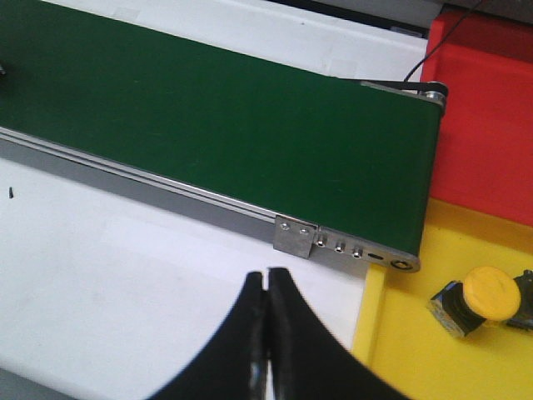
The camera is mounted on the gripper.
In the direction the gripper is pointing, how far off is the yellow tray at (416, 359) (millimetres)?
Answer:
169 millimetres
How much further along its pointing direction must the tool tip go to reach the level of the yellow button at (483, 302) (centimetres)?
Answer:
14.2 centimetres
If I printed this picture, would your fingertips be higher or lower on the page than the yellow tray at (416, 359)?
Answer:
Higher
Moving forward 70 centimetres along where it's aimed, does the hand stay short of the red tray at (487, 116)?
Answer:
Nope
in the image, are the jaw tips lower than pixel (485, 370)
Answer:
Nope
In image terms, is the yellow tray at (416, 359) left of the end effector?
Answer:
Nope
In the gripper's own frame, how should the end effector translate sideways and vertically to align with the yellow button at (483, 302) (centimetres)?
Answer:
14.7 centimetres right and 10.0 centimetres down
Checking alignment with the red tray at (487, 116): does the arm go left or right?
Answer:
Right
